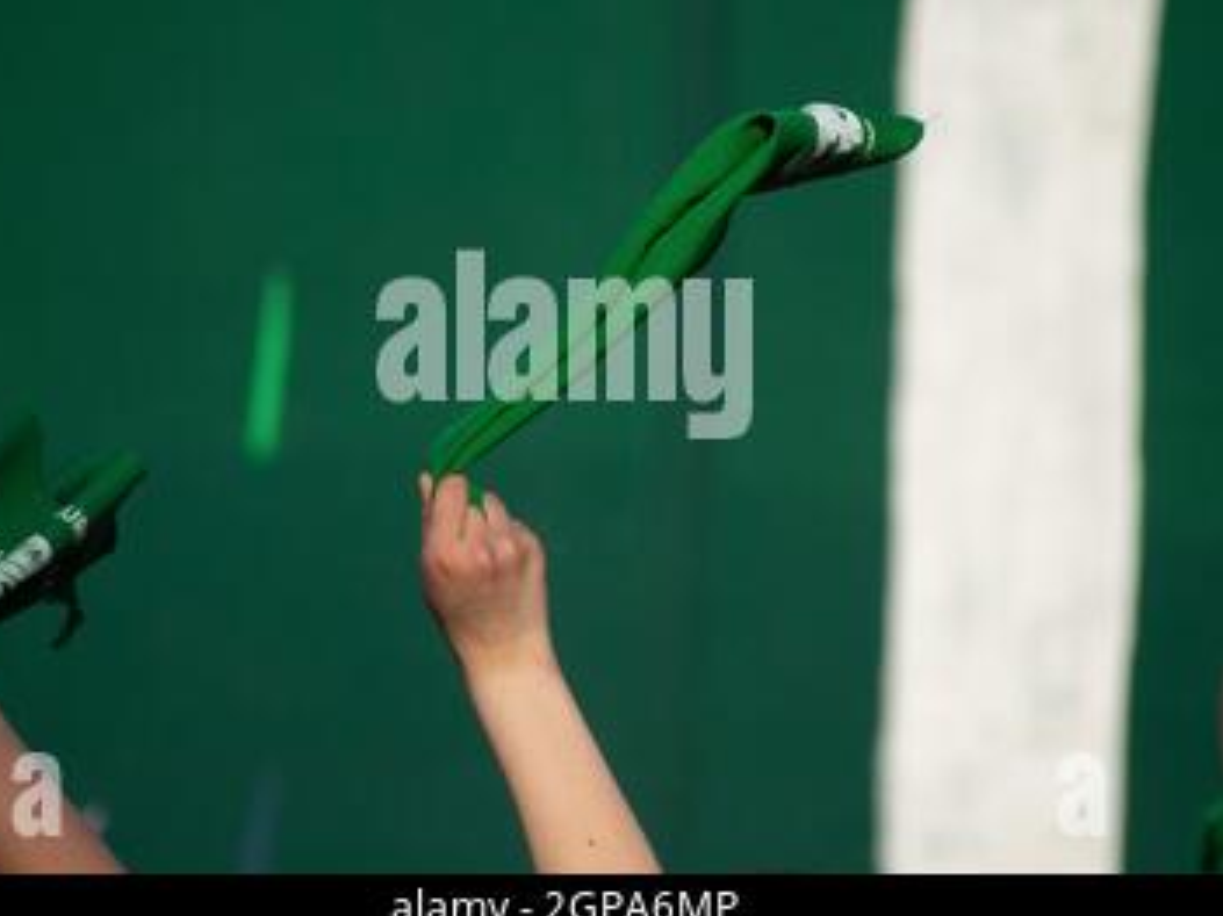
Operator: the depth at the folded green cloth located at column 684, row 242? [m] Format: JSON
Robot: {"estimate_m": 1.98}
